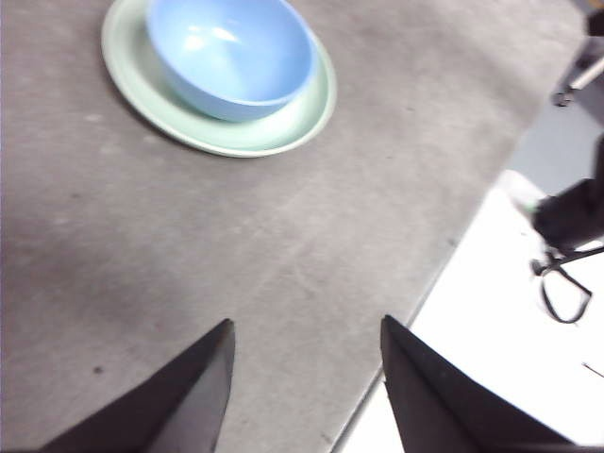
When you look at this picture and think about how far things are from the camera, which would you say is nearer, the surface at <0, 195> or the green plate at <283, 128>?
The surface at <0, 195>, by the look of it.
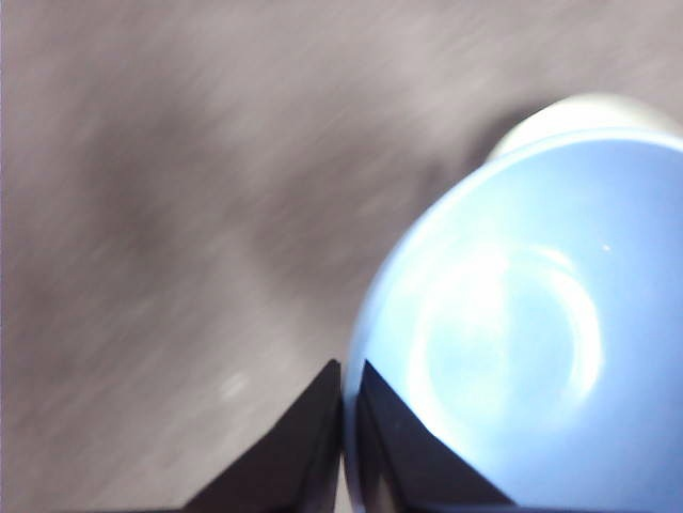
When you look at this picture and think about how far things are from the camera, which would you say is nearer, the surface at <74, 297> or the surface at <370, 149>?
The surface at <74, 297>, by the look of it.
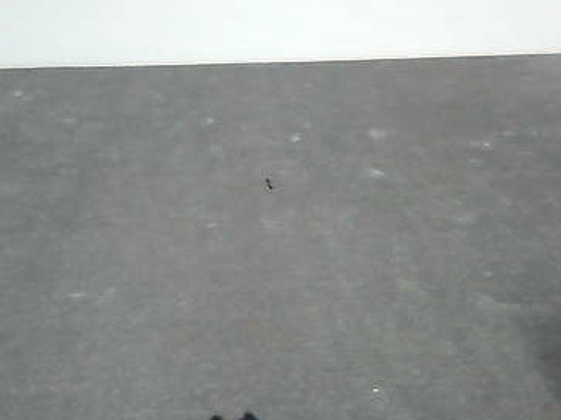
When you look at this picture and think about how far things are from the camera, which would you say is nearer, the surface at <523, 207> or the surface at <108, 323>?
The surface at <108, 323>, by the look of it.
